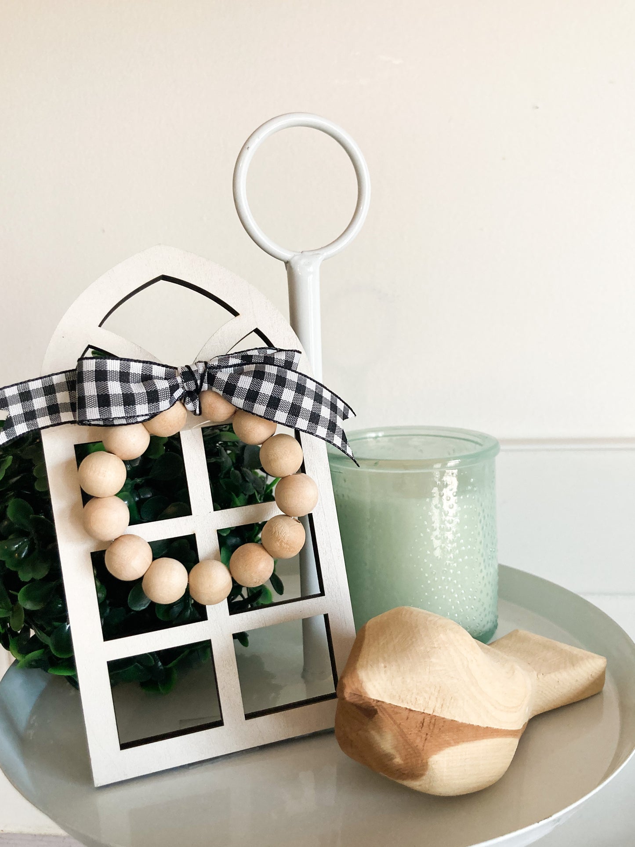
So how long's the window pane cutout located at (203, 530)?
That's around 22.8 cm.
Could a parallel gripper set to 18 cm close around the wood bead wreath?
Yes.
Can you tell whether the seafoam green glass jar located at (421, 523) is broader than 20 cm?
No.
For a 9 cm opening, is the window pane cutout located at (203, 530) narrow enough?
No.
